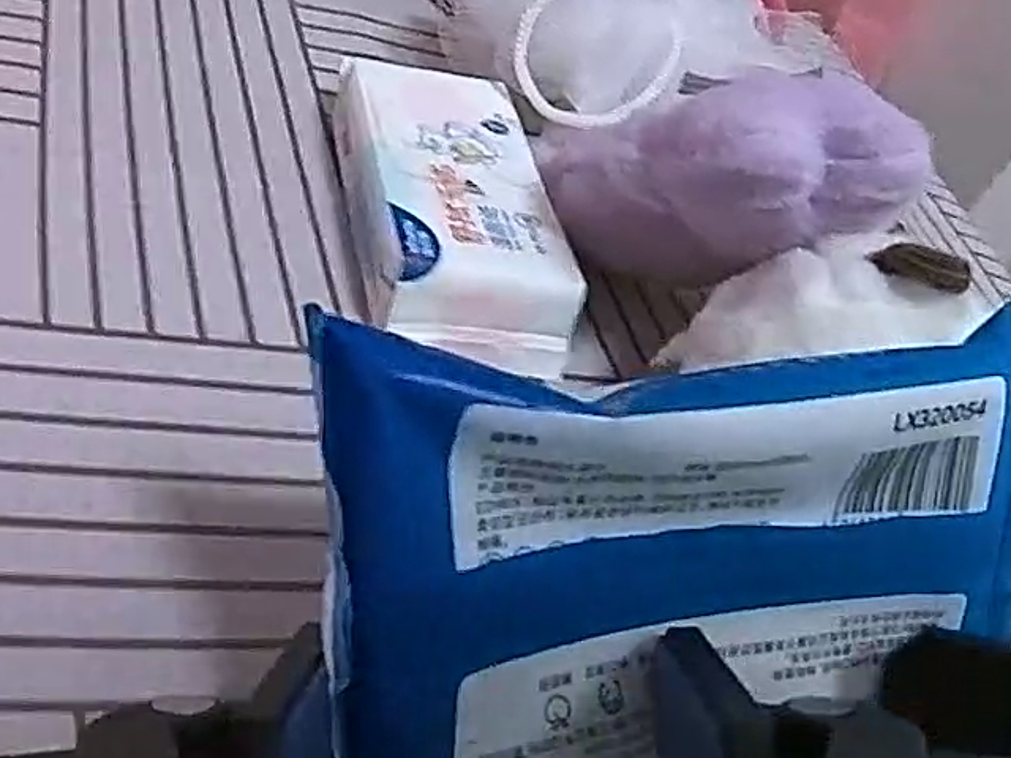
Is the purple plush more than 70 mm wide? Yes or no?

no

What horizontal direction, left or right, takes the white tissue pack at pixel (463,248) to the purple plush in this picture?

right

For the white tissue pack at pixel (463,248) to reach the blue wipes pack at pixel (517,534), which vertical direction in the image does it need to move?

down

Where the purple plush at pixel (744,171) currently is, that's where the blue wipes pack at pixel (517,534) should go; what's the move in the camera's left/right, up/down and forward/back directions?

right by 42 mm; up by 56 mm; forward by 65 mm

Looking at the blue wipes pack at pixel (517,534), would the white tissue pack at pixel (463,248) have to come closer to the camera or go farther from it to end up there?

closer

